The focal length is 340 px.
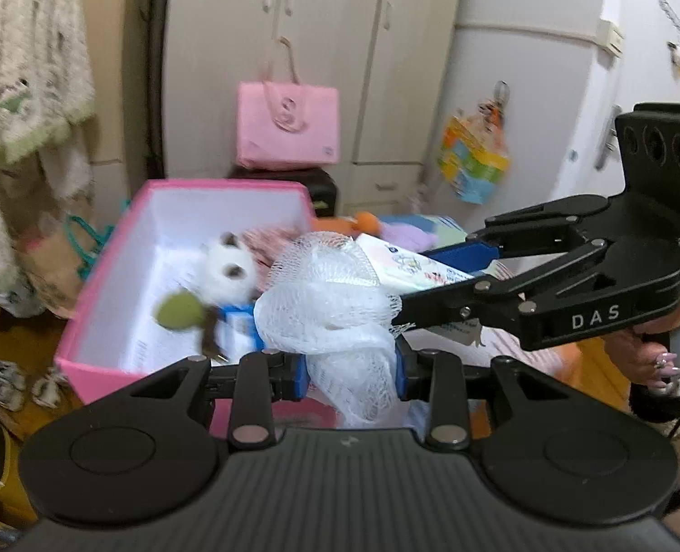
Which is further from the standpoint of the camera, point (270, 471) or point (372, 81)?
point (372, 81)

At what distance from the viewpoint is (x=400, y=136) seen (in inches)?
49.20

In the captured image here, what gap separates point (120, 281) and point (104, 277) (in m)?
0.039

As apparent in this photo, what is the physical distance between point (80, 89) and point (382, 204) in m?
1.249

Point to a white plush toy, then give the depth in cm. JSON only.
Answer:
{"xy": [228, 270], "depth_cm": 33.5}

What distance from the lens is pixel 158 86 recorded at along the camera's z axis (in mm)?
818

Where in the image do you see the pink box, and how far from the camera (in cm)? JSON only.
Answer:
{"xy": [117, 254], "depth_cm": 27.2}

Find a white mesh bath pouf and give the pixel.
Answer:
(335, 304)

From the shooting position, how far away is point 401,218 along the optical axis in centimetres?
62.4

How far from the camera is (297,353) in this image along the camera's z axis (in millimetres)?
115

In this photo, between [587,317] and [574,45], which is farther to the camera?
[574,45]

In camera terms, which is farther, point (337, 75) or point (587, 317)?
point (337, 75)

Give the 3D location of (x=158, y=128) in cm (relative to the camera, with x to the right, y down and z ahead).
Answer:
(-59.8, -47.5, 91.8)

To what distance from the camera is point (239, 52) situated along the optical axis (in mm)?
828

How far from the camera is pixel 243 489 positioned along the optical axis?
0.045m

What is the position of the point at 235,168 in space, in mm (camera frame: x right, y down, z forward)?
(-338, -343, 1020)

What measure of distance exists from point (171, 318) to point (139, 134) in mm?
1084

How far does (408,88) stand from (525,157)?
20.80 inches

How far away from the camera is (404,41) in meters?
0.988

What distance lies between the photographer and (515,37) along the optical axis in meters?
0.789

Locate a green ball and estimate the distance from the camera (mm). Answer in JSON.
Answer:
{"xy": [181, 315], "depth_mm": 323}
